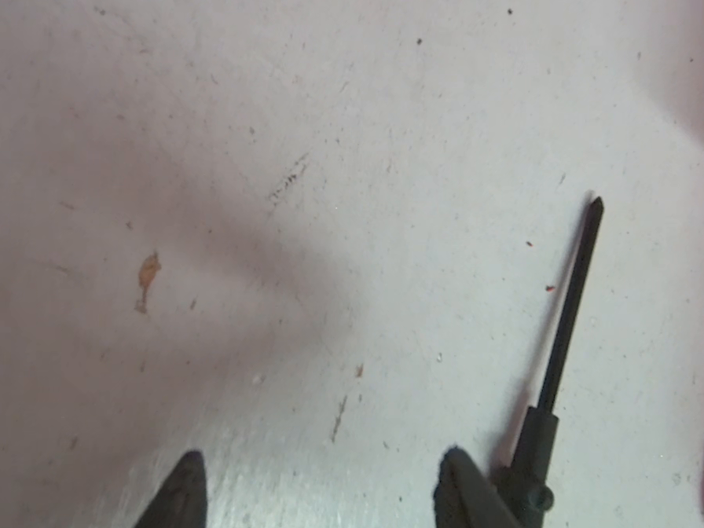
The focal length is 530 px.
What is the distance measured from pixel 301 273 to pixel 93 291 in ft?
0.14

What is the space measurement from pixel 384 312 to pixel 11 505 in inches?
3.32

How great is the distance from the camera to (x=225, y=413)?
0.12m

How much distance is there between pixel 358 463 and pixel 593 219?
0.340 feet

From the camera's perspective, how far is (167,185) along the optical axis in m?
0.10

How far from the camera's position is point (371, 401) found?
0.14m

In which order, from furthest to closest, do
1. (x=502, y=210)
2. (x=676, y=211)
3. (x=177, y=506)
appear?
1. (x=676, y=211)
2. (x=502, y=210)
3. (x=177, y=506)

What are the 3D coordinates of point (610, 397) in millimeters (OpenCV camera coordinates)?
(88, 41, 194)

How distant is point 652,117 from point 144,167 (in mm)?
180

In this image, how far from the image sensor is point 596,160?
178 mm

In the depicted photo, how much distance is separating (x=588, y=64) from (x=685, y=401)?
0.434ft

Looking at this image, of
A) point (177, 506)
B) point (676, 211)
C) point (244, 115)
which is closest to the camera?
point (177, 506)

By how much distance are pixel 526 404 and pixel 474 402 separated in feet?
0.07

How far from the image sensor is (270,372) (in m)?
0.12

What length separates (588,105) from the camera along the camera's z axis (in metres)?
0.17

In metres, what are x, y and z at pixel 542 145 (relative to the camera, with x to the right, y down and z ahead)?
(0.058, -0.035, 0.162)

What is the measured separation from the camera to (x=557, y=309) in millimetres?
173

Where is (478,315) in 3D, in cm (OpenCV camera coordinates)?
(3.5, 1.2, 15.4)

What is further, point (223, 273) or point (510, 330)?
point (510, 330)

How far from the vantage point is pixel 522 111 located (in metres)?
0.16

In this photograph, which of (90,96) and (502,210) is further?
(502,210)

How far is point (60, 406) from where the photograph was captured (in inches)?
3.83
